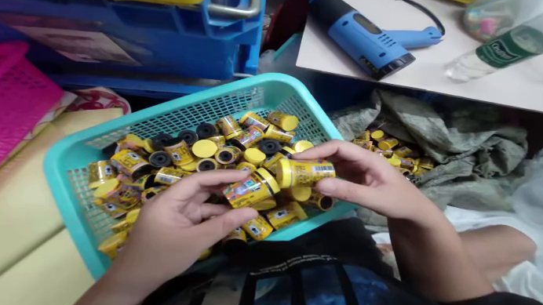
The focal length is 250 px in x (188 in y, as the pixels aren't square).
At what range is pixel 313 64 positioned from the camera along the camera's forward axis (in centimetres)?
42.4

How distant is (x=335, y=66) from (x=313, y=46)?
0.216ft

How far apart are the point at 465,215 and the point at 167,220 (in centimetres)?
69.4

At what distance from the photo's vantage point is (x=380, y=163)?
0.718ft

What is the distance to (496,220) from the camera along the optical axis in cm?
62.4

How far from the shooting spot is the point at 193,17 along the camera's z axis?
0.191 m

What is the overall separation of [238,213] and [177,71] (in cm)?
31.5

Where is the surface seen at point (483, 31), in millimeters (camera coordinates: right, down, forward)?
(421, -319, 461)

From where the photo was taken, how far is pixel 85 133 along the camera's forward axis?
308 mm

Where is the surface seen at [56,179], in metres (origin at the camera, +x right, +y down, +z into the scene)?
(-0.264, 0.042, 0.302)

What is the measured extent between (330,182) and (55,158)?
329mm

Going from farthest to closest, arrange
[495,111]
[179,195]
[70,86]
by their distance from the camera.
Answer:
1. [495,111]
2. [70,86]
3. [179,195]

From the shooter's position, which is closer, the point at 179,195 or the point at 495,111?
the point at 179,195

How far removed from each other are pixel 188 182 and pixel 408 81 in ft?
1.505

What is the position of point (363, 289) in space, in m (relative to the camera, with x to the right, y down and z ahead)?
(0.065, 0.126, 0.200)

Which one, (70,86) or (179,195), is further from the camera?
(70,86)

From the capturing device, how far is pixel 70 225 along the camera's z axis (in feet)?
0.990

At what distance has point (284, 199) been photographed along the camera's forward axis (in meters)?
0.349

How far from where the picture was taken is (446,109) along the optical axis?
29.61 inches

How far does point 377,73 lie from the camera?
39.9 cm

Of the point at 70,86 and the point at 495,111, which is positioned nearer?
the point at 70,86

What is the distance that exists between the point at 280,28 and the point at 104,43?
58.2cm

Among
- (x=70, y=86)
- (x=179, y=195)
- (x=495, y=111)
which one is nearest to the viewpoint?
(x=179, y=195)
